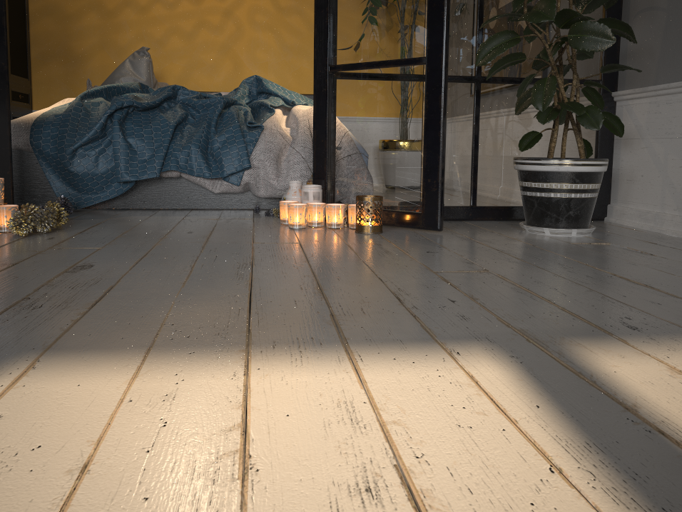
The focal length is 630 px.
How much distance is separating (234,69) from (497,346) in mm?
4609

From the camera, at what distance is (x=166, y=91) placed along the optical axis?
323cm

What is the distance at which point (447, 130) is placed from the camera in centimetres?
281

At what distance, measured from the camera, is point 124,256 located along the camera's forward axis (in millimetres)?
1831

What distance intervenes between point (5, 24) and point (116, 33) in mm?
2704

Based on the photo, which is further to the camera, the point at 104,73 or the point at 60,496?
the point at 104,73

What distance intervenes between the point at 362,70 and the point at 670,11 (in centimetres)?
126

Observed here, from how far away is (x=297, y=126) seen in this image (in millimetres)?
3197

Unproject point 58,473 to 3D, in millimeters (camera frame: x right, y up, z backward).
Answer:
(-276, -211, -629)

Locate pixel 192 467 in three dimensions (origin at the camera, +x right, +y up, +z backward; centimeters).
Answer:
(-15, -21, -65)

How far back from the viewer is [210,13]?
5073mm

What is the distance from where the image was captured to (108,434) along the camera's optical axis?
71 centimetres

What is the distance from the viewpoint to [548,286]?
151 centimetres

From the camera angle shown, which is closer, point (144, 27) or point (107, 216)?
point (107, 216)

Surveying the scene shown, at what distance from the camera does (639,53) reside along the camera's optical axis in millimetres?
2698

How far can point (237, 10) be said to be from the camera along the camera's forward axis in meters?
5.10

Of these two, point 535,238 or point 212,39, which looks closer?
point 535,238

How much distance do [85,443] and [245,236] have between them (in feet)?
5.31

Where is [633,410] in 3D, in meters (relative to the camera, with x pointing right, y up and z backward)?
(0.36, -0.19, -0.80)

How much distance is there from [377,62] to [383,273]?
120 cm

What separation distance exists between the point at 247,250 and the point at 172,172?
49.7 inches

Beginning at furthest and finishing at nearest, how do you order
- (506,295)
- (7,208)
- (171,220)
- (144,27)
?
1. (144,27)
2. (171,220)
3. (7,208)
4. (506,295)

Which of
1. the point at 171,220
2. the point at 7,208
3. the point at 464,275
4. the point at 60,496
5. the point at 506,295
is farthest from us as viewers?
the point at 171,220
